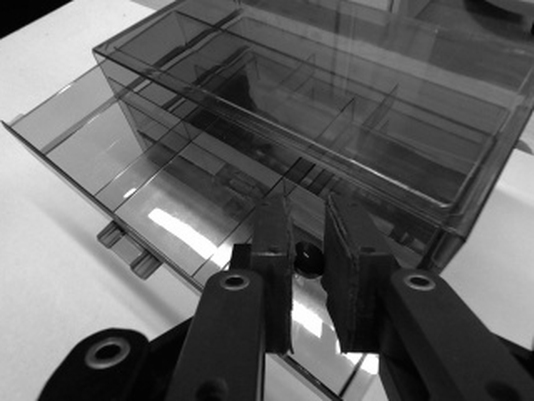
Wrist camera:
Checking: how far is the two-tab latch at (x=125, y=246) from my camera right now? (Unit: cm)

16.4 centimetres.

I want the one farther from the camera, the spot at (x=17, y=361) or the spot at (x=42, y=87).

The spot at (x=42, y=87).

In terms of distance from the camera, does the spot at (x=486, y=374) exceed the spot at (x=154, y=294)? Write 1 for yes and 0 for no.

0

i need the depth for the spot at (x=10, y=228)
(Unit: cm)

28.5 centimetres.

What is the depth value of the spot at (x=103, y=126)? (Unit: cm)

24.9 centimetres.

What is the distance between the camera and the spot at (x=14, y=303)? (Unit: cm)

24.7 centimetres.

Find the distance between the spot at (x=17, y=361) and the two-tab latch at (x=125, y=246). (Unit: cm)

13.4 centimetres.

